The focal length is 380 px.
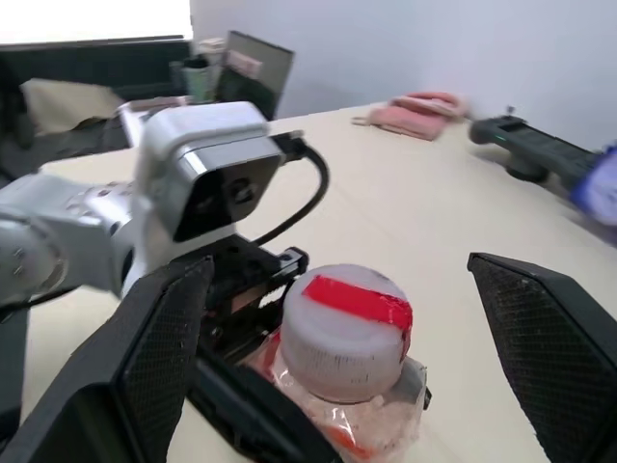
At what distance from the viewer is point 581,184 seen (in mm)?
458

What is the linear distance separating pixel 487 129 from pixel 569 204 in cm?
16.1

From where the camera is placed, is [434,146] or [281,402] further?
[434,146]

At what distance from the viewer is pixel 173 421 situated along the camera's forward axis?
2.82 inches

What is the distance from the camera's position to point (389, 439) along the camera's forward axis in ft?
0.364

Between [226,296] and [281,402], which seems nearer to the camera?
[281,402]

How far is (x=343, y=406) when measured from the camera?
10.9 centimetres

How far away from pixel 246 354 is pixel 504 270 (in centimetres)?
11.2

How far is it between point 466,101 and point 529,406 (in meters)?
0.784

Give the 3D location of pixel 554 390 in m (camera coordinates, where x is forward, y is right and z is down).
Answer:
(0.069, 0.046, 0.029)

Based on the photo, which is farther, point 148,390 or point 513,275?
point 513,275

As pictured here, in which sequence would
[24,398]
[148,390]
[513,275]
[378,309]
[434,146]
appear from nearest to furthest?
[148,390] → [513,275] → [378,309] → [24,398] → [434,146]

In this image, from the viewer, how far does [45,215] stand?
7.60 inches

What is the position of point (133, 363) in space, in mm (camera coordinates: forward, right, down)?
(59, -26, 21)

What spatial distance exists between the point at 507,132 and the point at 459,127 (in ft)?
0.512

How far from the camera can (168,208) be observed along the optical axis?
0.447ft

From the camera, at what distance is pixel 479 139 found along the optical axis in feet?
1.975

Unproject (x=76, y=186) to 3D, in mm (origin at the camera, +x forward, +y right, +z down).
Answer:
(217, -130, -26)

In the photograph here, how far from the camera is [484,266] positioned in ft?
0.314

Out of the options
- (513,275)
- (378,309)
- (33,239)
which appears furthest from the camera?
(33,239)

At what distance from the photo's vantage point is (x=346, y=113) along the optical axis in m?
0.767

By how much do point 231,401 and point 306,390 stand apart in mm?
23

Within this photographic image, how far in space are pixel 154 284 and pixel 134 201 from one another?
7.9 cm
